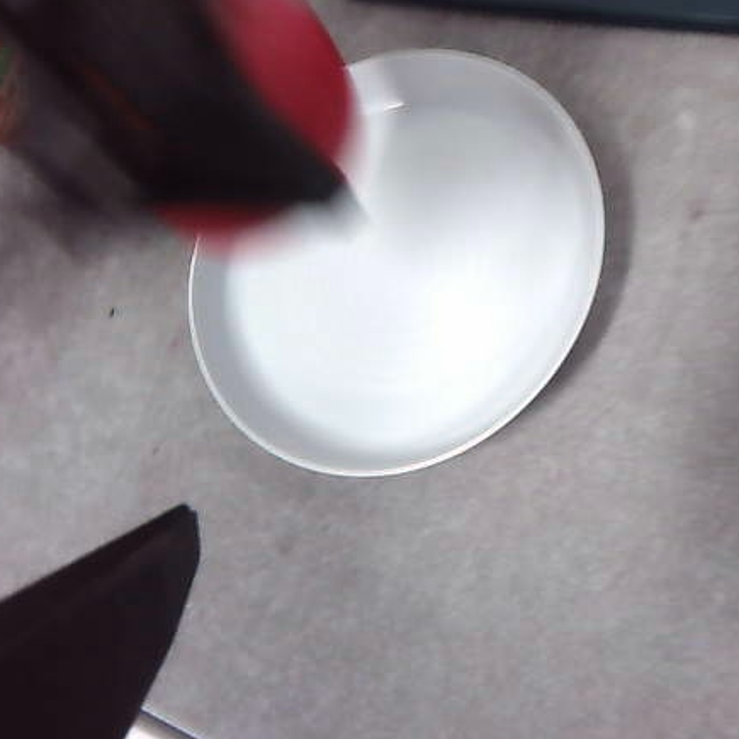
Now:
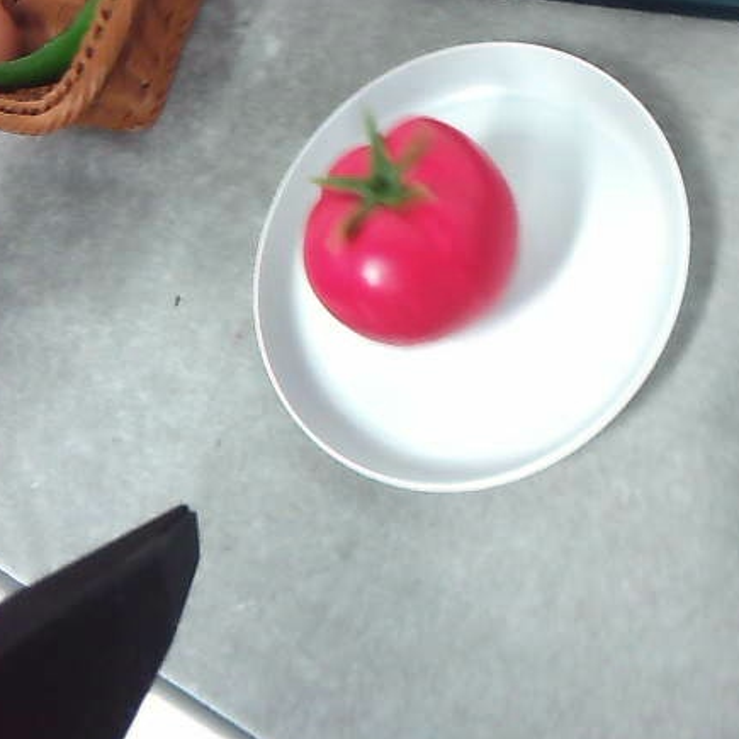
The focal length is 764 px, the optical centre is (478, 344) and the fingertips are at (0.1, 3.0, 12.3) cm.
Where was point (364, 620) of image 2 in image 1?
[304, 613]
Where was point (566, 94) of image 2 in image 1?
[489, 99]
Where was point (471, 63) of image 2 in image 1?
[399, 73]
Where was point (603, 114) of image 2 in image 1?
[525, 117]
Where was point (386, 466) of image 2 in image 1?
[322, 456]
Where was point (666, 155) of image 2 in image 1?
[583, 151]
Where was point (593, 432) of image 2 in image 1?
[518, 410]
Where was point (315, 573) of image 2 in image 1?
[254, 570]
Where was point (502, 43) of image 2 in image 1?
[427, 53]
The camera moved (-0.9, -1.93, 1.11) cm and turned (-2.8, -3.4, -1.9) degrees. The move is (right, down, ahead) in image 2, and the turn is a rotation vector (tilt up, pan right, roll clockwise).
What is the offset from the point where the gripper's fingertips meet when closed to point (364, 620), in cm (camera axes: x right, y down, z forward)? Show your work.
Same point in image 1: (304, 613)
Lens distortion: small
With the camera's turn undone = (304, 613) rotated by (2.8, 3.4, 1.9) degrees = (345, 564)
Disparity in y = 564 - 620 = -56 px
Pixels from centre = 564 - 344 = 220 px
Depth = (focal length * move down - pixels from centre * move ahead) / disparity = (764 * (-1.93) - 220 * 1.11) / (-56) = (-1474.52 - 244.2) / (-56) = -1718.72 / (-56) = 30.7 cm
Right of the camera = (x - centre x) * depth / focal length = (364 - 478) * 30.7 / 764 = -4.6 cm
Down from the camera = (y - centre y) * depth / focal length = (620 - 344) * 30.7 / 764 = 11.1 cm
Offset = (right, down, depth) - fingertips = (-4.6, 11.1, 30.7) - (0.1, 3.0, 12.3) = (-4.7, 8.1, 18.4) cm
Between the fingers? no
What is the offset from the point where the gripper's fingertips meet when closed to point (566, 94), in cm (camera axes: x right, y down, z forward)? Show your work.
Same point in image 1: (489, 99)
Lens distortion: small
With the camera's turn undone = (489, 99) rotated by (2.8, 3.4, 1.9) degrees = (544, 58)
Disparity in y = 58 - 94 = -36 px
Pixels from centre = 58 - 344 = -286 px
Depth = (focal length * move down - pixels from centre * move ahead) / disparity = (764 * (-1.93) - (-286) * 1.11) / (-36) = (-1474.52 - (-317.46)) / (-36) = -1157.06 / (-36) = 32.1 cm
Right of the camera = (x - centre x) * depth / focal length = (566 - 478) * 32.1 / 764 = 3.7 cm
Down from the camera = (y - centre y) * depth / focal length = (94 - 344) * 32.1 / 764 = -10.5 cm
Offset = (right, down, depth) - fingertips = (3.7, -10.5, 32.1) - (0.1, 3.0, 12.3) = (3.6, -13.5, 19.8) cm
Between the fingers? no
